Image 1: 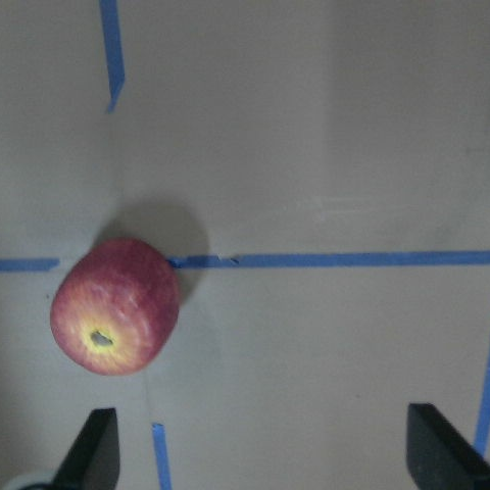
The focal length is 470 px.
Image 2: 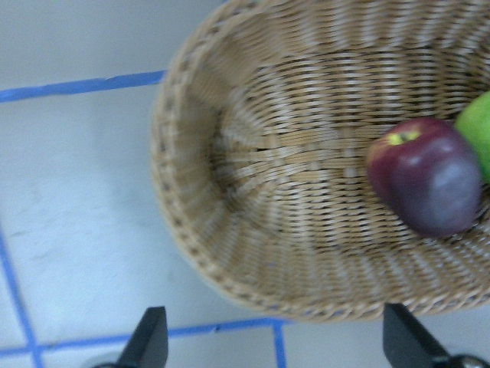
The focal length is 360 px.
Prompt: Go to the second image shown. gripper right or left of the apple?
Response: left

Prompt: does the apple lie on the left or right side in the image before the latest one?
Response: left

